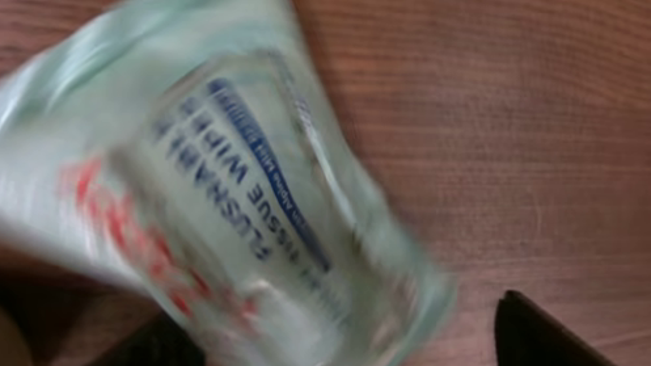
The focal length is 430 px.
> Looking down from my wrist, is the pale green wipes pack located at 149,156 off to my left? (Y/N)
Y
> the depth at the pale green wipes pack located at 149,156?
Around 11.2 cm.
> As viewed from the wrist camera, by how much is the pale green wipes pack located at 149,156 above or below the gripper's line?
Nudge it 2.5 cm up.
